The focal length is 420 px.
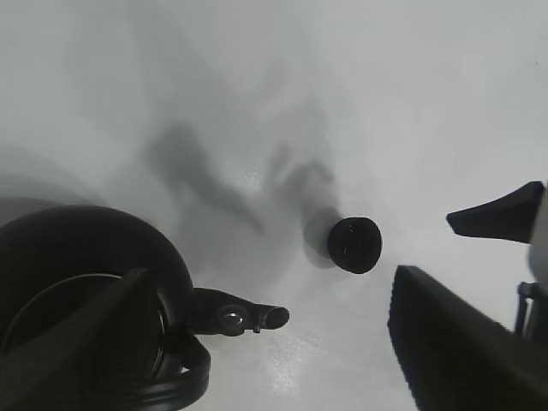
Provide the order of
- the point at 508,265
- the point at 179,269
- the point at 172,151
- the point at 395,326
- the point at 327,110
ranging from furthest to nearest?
the point at 508,265 → the point at 327,110 → the point at 172,151 → the point at 179,269 → the point at 395,326

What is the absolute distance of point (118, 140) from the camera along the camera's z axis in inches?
11.82

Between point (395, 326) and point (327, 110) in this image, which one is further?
point (327, 110)

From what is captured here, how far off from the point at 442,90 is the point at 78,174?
357 mm

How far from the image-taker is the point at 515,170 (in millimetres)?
485

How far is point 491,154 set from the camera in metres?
0.466

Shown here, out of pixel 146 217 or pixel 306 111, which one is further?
pixel 306 111

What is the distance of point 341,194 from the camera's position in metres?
0.391

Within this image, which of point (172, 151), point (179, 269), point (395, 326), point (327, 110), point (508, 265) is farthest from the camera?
point (508, 265)

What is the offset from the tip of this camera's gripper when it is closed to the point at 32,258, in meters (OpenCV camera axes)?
(-0.119, 0.004, 0.092)

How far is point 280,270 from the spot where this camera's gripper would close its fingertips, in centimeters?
24.2

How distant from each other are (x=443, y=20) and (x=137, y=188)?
0.358m

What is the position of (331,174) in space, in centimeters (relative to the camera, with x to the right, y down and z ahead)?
(5.5, -1.2, 38.8)

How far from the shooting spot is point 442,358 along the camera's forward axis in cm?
9.1

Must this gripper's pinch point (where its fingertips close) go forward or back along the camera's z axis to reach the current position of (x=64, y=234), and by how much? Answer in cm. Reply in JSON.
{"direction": "forward", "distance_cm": 10.3}

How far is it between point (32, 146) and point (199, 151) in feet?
0.367

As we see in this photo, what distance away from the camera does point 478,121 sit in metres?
0.461

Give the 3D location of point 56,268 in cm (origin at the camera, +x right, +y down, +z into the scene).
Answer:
(-10.9, 4.1, 21.5)

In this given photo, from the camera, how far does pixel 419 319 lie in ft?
0.331

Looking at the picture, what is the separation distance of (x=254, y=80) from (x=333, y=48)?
0.301ft

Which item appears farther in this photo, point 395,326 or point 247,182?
point 247,182

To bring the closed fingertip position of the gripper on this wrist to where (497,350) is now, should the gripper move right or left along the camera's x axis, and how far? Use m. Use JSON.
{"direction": "right", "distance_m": 0.040}

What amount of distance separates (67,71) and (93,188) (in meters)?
0.080

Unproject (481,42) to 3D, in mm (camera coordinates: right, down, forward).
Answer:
(231, -159, 470)

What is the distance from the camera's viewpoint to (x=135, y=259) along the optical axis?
236mm

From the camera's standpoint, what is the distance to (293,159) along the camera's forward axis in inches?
14.59

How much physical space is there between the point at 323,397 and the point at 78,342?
0.344 meters
